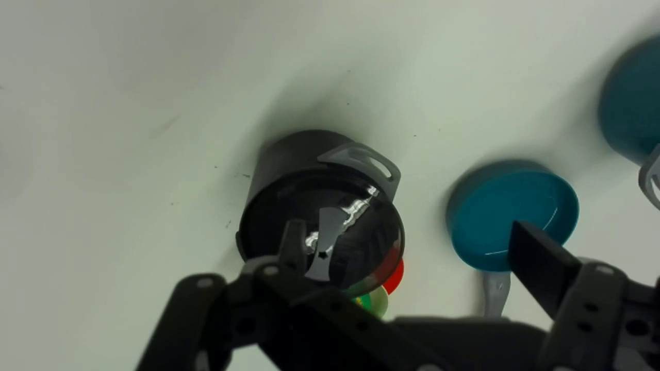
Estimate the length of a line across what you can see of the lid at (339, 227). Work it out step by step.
Actual size ≈ 11.8 cm
Edge pixels: (253, 198), (402, 249)
Size in the image = √((402 − 253)² + (249 − 198)²) = 157 px
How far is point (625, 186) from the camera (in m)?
0.364
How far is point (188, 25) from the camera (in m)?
0.282
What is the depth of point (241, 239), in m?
0.272
